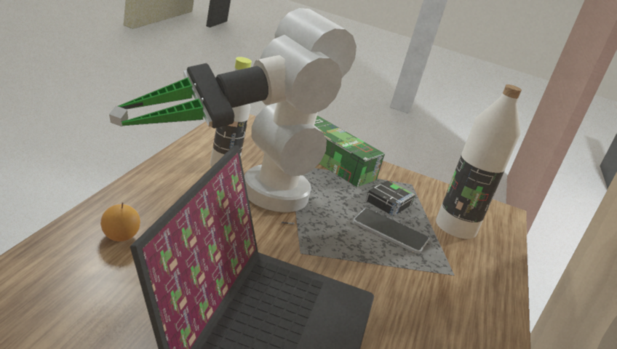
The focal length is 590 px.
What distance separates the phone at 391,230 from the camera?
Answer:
approx. 44.7 inches
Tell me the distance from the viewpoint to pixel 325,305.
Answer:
approx. 35.1 inches
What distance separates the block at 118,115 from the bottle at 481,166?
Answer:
approx. 25.9 inches
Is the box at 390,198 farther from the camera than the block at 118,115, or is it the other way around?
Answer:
the box
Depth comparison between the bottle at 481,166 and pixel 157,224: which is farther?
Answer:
the bottle at 481,166
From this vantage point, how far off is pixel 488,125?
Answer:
approx. 43.0 inches
